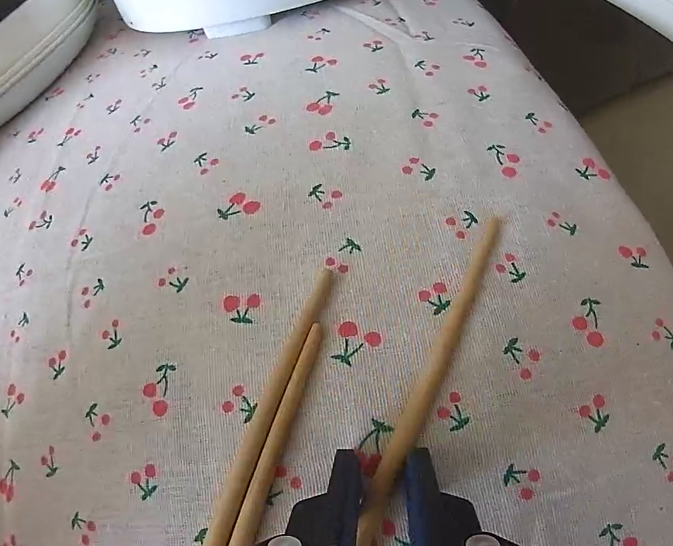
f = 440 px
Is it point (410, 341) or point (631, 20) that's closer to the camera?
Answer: Point (410, 341)
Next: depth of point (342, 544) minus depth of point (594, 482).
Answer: About -2.9 centimetres
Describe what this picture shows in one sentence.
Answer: A black gripper is positioned around one of three thin wooden sticks on a pale cloth printed with red cherries and green leaves.
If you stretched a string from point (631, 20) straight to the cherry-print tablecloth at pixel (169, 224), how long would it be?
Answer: About 60.3 centimetres
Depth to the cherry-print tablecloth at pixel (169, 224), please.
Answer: About 17.0 centimetres
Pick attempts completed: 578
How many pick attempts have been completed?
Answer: 578 pick attempts have been completed.
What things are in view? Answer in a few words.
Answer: Wooden sticks, patterned cloth, black gripper, white objects
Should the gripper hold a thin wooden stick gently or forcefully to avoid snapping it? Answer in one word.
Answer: Gently
